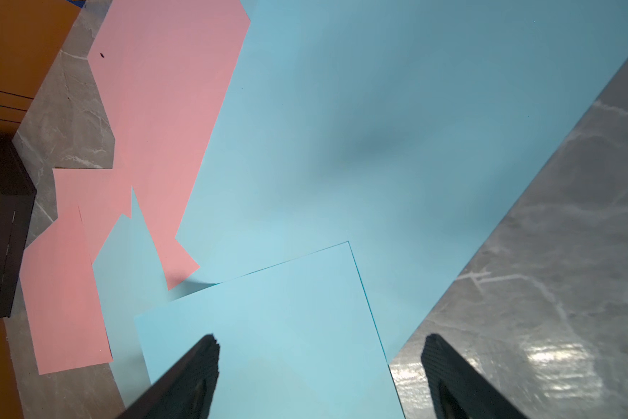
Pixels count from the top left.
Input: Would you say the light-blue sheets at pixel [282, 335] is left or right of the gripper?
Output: My answer: left.
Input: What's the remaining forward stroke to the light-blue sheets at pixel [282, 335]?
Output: 2.7in.
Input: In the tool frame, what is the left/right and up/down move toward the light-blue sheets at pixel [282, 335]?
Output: Move the gripper 1.3in to the left and 3.3in down.
